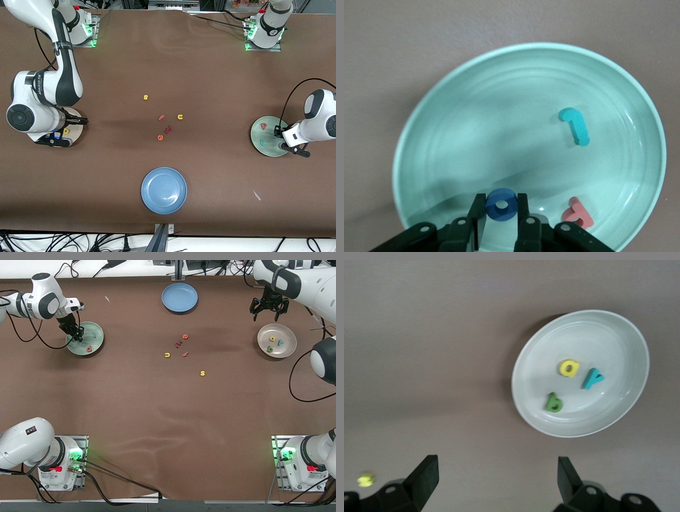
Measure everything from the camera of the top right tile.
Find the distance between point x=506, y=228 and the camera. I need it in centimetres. 17.7 cm
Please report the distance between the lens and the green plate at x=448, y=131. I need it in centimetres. 14.6 cm
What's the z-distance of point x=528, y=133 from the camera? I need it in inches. 6.2 in
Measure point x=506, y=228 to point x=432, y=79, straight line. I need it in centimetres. 13.6 cm
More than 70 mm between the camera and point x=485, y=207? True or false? true
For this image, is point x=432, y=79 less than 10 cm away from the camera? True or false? false
